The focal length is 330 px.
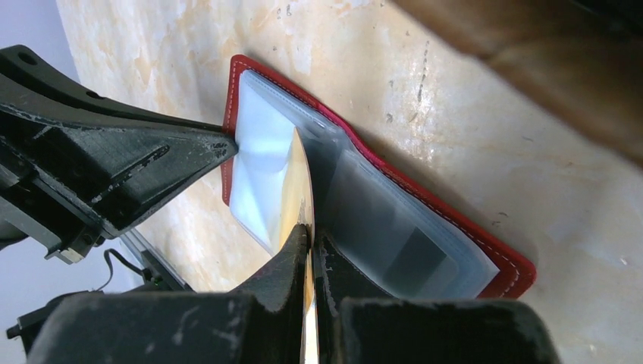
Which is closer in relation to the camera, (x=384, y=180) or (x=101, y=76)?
(x=384, y=180)

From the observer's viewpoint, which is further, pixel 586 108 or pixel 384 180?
pixel 384 180

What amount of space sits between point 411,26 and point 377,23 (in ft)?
0.044

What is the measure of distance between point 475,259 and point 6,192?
0.201 m

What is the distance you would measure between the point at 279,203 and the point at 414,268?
0.249 ft

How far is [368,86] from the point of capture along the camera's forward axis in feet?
0.400

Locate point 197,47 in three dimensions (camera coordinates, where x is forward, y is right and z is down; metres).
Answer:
(0.208, -0.079, -0.087)

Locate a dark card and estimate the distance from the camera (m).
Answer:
(413, 262), 0.117 m

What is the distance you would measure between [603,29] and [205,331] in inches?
3.81

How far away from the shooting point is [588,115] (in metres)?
0.078

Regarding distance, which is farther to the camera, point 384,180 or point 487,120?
point 384,180

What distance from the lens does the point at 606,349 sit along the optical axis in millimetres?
89

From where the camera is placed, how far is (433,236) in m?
0.108

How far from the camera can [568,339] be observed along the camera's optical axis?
0.096m

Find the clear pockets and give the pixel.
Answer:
(262,164)

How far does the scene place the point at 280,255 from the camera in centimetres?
10.2

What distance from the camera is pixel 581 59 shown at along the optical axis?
0.076 metres

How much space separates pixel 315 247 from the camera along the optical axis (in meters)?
0.114

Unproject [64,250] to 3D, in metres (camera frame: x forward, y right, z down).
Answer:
(0.162, -0.129, 0.033)
